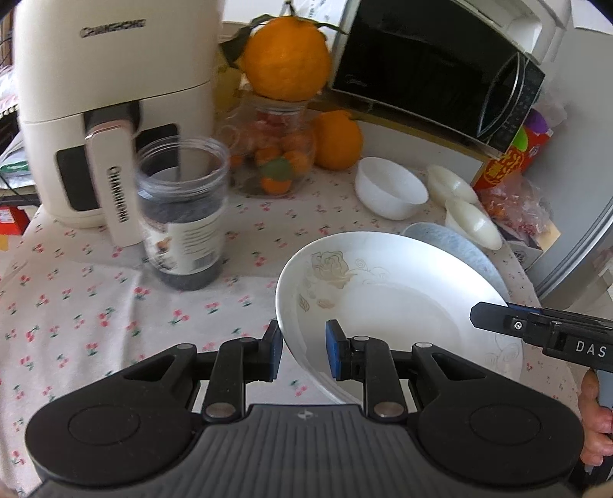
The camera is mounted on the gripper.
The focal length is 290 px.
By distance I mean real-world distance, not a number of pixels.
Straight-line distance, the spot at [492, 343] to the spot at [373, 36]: 16.9 inches.
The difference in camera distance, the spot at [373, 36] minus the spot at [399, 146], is -8.2 inches.
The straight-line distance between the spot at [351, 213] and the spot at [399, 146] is 10.4 inches.
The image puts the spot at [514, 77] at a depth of 14.1 inches.
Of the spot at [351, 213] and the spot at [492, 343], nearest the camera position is the spot at [492, 343].
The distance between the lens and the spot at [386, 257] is 8.3 inches.
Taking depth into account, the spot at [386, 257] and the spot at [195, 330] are 6.5 inches apart.
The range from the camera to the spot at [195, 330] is 8.7 inches.
